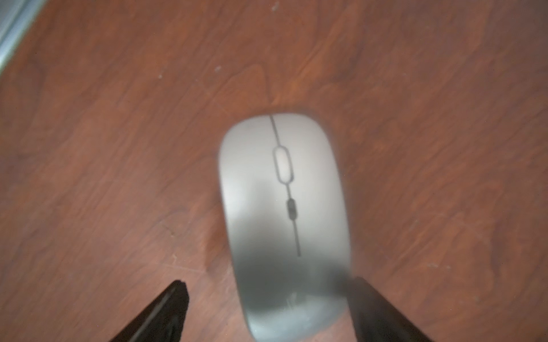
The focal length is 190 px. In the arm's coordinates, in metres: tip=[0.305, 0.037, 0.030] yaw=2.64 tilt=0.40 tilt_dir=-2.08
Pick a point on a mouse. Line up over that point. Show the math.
Mouse: at (284, 208)
Spot straight below the gripper: (270, 284)
Offset right in the picture ≈ 0.006 m
Offset up in the picture ≈ 0.039 m
Picture right, in the arm's axes = (cos(yaw), sin(yaw)) = (cos(2.64), sin(2.64)) = (-0.877, 0.481)
Picture up, in the arm's axes = (-sin(yaw), cos(yaw)) = (-0.481, -0.877)
Move = offset right · picture right + offset up · picture up = 0.006 · (-0.877, 0.481) + 0.039 · (-0.481, -0.877) = (-0.024, -0.031) m
New position = tip + move = (0.305, 0.037) + (-0.024, -0.031) = (0.281, 0.006) m
Length of the move = √((-0.024)² + (-0.031)²) = 0.039 m
Lined up before the move (within 0.02 m)? 0.039 ≥ 0.02, so no
